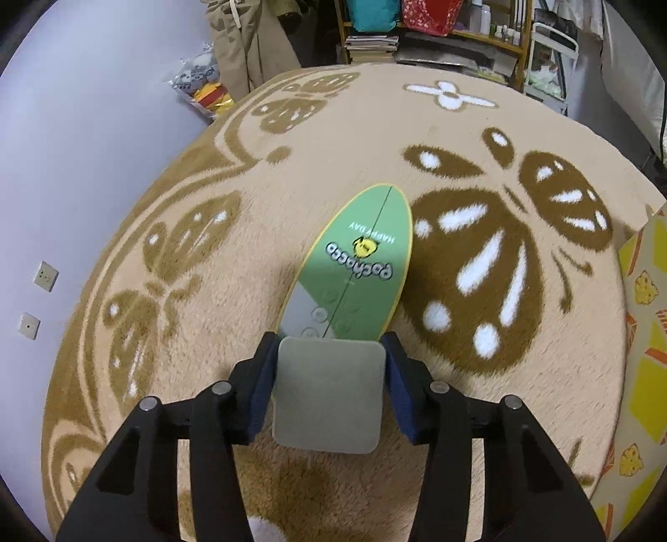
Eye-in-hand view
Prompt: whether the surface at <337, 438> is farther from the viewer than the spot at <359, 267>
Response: No.

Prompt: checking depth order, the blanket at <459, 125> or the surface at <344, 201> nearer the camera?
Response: The surface at <344, 201>.

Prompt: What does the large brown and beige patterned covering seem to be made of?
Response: It seems to be made of soft, fuzzy fabric, like plush or fleece.

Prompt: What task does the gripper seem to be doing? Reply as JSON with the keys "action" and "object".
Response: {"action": "gripping or handling", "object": "a flat item with a pale, rounded square end"}

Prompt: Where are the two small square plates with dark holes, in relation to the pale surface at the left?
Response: On the pale wall

